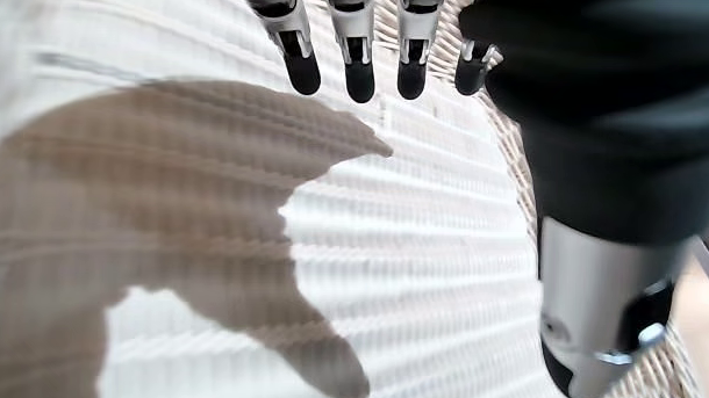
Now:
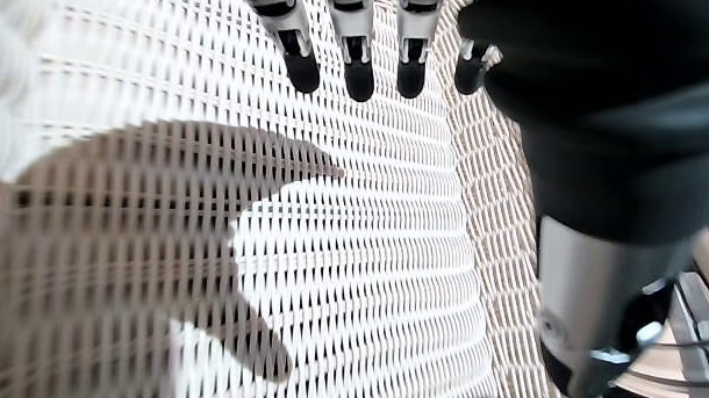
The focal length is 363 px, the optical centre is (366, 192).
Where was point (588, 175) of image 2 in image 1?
on the gripper
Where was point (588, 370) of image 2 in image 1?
on the gripper
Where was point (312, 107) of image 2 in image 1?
[388, 196]
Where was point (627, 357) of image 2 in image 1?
on the gripper
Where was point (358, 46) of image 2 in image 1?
on the gripper
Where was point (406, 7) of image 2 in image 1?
on the gripper
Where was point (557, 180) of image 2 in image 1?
on the gripper
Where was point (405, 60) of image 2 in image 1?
on the gripper
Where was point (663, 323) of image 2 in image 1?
on the gripper
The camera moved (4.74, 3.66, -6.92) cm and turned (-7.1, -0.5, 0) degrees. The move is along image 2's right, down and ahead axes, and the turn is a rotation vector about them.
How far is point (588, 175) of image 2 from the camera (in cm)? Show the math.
In image 1: it moves with the camera, so can't triangulate
Depth by eye ~ 5.7 cm
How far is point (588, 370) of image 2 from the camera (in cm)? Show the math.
In image 1: it moves with the camera, so can't triangulate
Depth by eye ~ 8.1 cm
